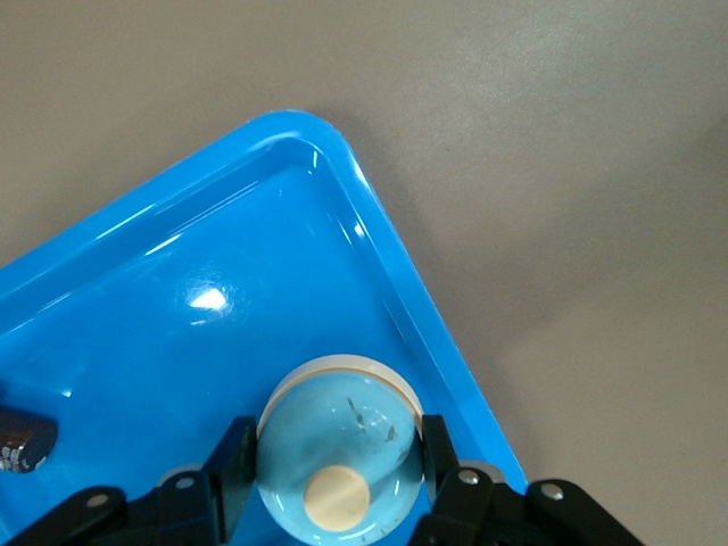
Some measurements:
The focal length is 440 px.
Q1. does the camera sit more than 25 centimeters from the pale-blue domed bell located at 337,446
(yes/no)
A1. No.

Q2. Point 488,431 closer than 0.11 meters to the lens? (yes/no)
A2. No.

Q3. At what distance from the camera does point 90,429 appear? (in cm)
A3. 26.9 centimeters.

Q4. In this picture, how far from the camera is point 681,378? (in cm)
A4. 25.0 centimeters.

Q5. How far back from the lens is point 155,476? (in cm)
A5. 27.1 centimeters.

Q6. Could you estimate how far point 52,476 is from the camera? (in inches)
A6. 10.8 inches.

